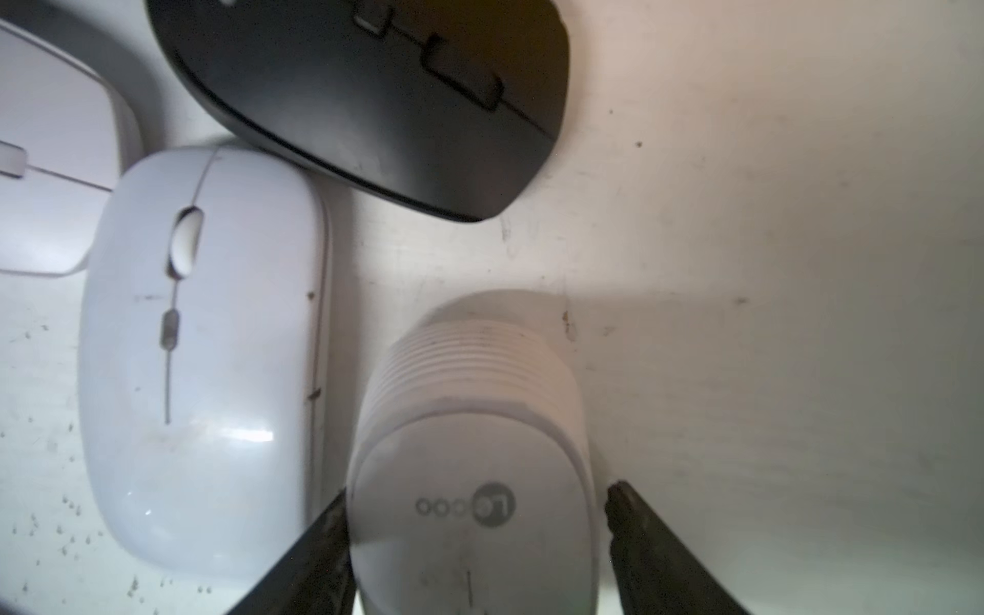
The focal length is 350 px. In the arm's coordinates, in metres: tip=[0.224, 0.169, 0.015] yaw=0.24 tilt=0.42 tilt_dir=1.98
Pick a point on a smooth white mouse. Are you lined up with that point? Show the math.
Smooth white mouse: pixel (202, 361)
Spot straight below the gripper: (490, 500)
Error right in the picture ~ -0.063 m
Error up in the picture ~ 0.039 m
Picture right, in the arm's axes = (cos(yaw), sin(yaw)) = (cos(0.24), sin(0.24)) = (0.971, 0.238)
Picture up, in the arm's axes = (-sin(yaw), cos(yaw)) = (-0.238, 0.971)
Move = error right * picture right + error up * picture up = -0.063 * (0.971, 0.238) + 0.039 * (-0.238, 0.971) = (-0.070, 0.023) m
New position = tip + move = (0.224, 0.169) + (-0.070, 0.023) = (0.154, 0.192) m
Length of the move = sqrt((-0.070)**2 + 0.023**2) = 0.074 m
Lined up (within 0.02 m)? 0.074 >= 0.02, so no
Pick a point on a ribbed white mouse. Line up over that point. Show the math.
Ribbed white mouse: pixel (474, 451)
Spot straight below the gripper: (490, 500)
Error right in the picture ~ -0.003 m
Error up in the picture ~ 0.023 m
Picture right, in the arm's axes = (cos(yaw), sin(yaw)) = (cos(0.24), sin(0.24)) = (0.971, 0.238)
Picture up, in the arm's axes = (-sin(yaw), cos(yaw)) = (-0.238, 0.971)
Move = error right * picture right + error up * picture up = -0.003 * (0.971, 0.238) + 0.023 * (-0.238, 0.971) = (-0.008, 0.022) m
New position = tip + move = (0.224, 0.169) + (-0.008, 0.022) = (0.216, 0.191) m
Length of the move = sqrt((-0.008)**2 + 0.022**2) = 0.023 m
Lined up to begin with (within 0.02 m)? 0.023 >= 0.02, so no
